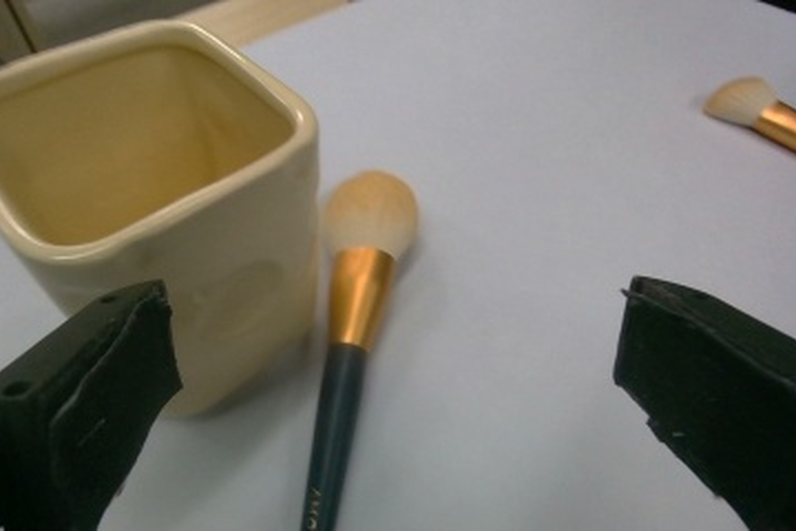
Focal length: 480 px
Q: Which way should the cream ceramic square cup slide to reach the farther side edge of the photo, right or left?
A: right
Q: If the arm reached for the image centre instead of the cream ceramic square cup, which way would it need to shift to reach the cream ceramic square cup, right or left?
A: left
